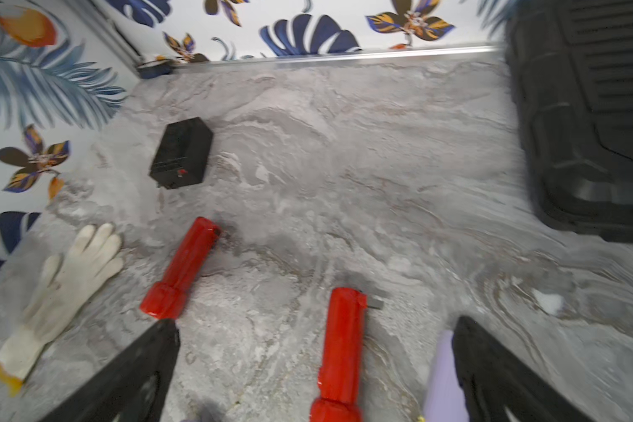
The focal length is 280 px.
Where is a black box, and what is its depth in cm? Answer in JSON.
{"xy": [182, 155], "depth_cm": 44.0}
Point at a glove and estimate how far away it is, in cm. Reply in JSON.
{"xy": [69, 283], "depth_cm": 43.6}
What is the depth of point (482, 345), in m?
0.080
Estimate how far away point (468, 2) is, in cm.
41.7
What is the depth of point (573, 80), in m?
0.268
